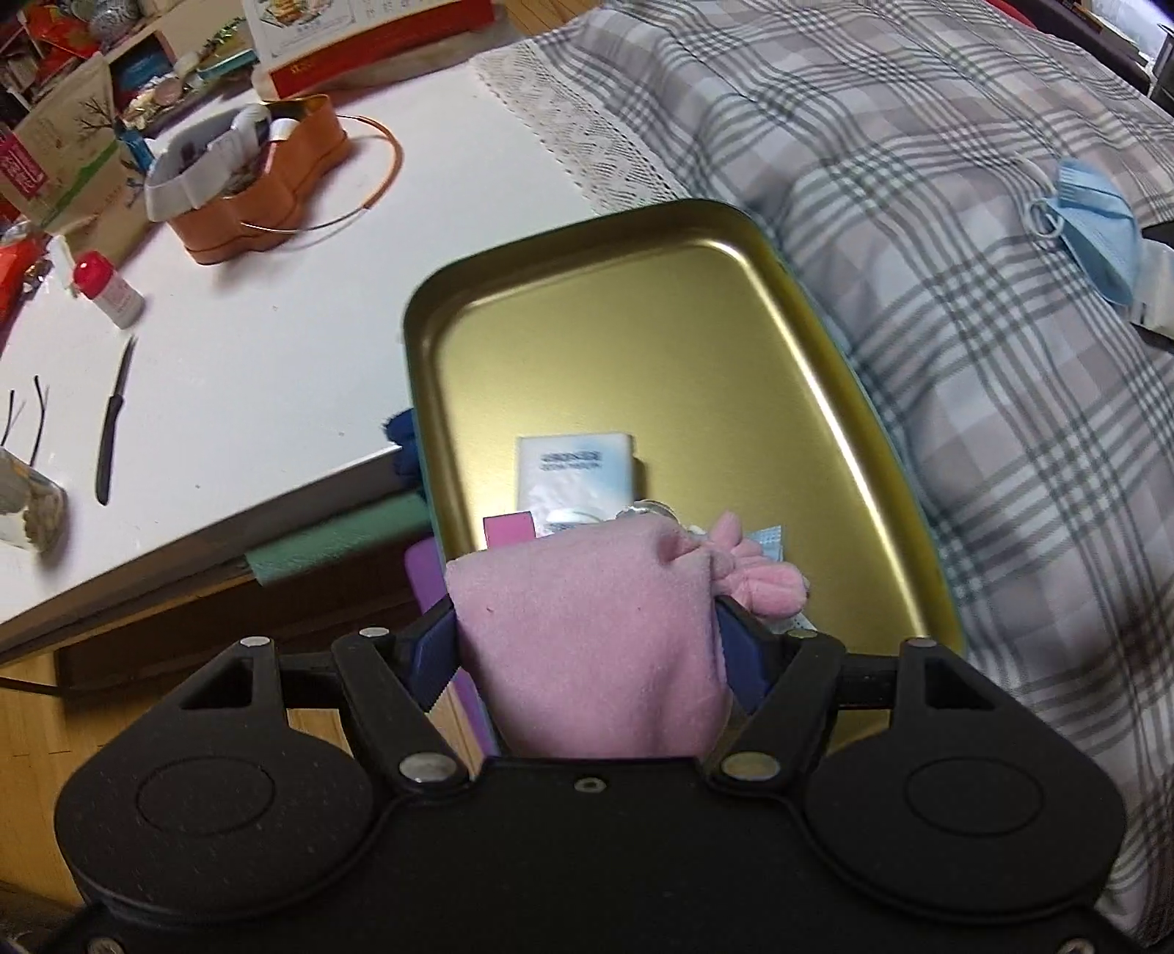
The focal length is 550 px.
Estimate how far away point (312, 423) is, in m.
0.291
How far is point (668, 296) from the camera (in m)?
0.286
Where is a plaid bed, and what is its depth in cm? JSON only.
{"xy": [954, 183], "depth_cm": 21.1}
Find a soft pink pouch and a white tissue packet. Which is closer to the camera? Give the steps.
Soft pink pouch: at (587, 646), depth ≈ 11.6 cm
White tissue packet: at (577, 470), depth ≈ 22.6 cm
Compare the depths: 11.6 < 22.6
Answer: soft pink pouch
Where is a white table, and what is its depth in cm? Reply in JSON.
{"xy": [293, 330], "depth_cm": 31.9}
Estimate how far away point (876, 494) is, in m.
0.235
